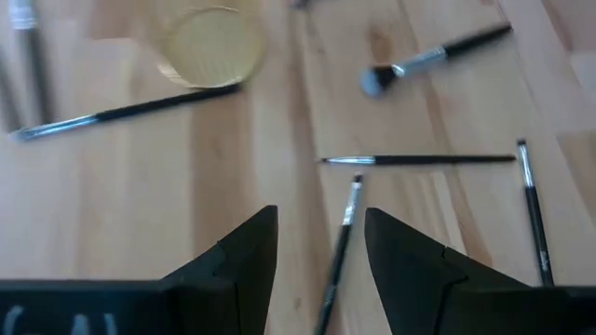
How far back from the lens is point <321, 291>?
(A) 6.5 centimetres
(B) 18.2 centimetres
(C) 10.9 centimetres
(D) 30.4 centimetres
(B) 18.2 centimetres
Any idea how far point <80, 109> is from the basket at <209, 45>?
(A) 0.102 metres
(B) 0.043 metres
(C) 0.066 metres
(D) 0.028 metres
(A) 0.102 metres
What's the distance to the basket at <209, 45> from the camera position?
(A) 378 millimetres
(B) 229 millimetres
(B) 229 millimetres
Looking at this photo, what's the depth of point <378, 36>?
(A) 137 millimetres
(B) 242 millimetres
(B) 242 millimetres
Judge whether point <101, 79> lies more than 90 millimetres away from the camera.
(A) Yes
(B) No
(A) Yes
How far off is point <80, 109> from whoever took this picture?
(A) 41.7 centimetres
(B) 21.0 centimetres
(B) 21.0 centimetres
